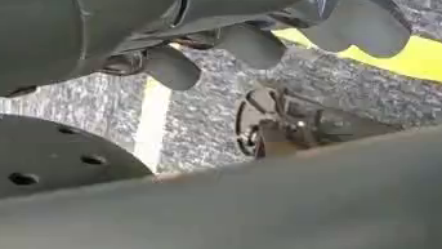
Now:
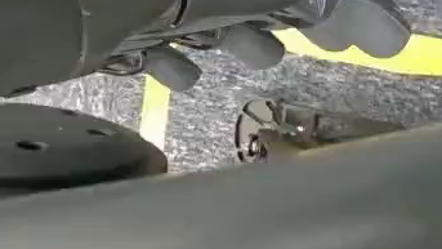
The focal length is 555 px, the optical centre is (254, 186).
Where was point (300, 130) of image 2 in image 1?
[301, 125]
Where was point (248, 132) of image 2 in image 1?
[248, 122]
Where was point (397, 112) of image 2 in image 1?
[399, 115]
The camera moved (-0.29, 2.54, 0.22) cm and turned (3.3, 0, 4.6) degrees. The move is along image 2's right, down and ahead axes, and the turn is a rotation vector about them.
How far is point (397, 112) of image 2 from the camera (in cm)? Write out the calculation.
Match in image 1: (399, 115)
Lens distortion: small
Without the rotation = (399, 115) rotated by (-3.3, 0, -4.6) degrees = (393, 136)
Shift in y = 136 - 112 = 24 px
Pixels from centre = 136 - 186 = -50 px
Depth = (focal length · move down - pixels from centre · move ahead) / shift = (555 · 2.54 - (-50) · 0.22) / 24 = (1409.7 - (-11)) / 24 = 1420.7 / 24 = 59.2 cm
